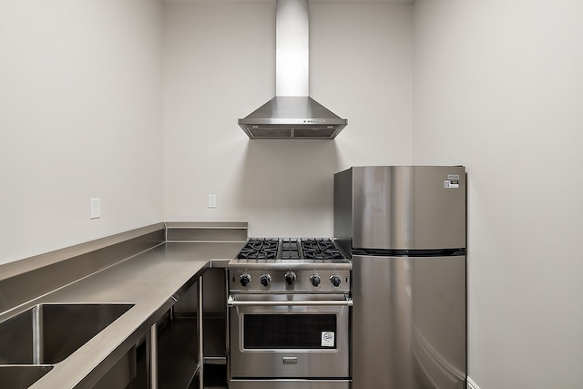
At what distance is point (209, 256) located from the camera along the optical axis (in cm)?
189

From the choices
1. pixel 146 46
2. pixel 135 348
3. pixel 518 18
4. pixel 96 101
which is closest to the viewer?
pixel 135 348

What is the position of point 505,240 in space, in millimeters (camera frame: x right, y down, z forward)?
(989, 215, 1391)

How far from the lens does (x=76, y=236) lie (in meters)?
1.40

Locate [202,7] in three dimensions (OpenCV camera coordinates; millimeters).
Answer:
(-704, -1480, 2381)

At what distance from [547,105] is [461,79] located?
26.4 inches

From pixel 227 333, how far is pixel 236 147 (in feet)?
4.49

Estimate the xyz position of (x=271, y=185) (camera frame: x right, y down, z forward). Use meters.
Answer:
(-0.16, -0.07, 2.44)

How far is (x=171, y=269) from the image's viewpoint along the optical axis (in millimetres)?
1563

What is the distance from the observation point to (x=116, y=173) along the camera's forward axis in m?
1.73

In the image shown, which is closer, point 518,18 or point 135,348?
point 135,348

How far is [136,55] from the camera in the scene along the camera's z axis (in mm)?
1955

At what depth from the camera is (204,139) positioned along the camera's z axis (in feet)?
7.92

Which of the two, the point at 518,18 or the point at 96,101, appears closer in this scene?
the point at 518,18

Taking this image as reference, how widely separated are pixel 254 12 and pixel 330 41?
643 mm

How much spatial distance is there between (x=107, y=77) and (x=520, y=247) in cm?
219

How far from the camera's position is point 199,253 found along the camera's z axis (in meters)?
1.96

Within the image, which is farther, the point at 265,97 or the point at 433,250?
the point at 265,97

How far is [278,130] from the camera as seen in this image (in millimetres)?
2090

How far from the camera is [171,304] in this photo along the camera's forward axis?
3.80ft

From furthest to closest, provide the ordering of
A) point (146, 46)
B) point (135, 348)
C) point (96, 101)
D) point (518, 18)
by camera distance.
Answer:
point (146, 46), point (96, 101), point (518, 18), point (135, 348)

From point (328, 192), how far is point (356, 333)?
110 centimetres

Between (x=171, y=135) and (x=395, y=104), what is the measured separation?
183 centimetres
